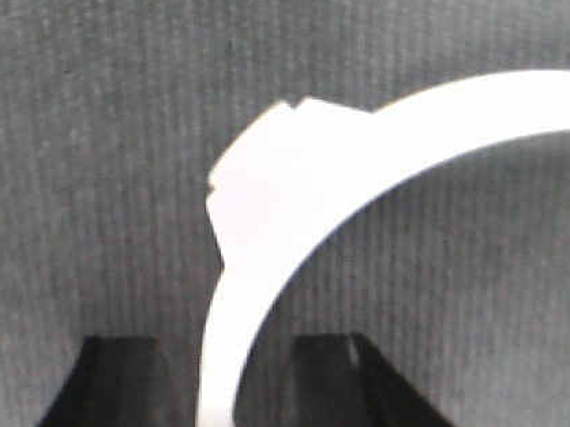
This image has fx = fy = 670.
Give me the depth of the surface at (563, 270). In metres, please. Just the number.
0.123
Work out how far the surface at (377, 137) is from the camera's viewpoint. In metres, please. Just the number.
0.101
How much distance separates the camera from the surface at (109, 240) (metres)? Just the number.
0.113
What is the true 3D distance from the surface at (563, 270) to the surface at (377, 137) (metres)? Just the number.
0.046
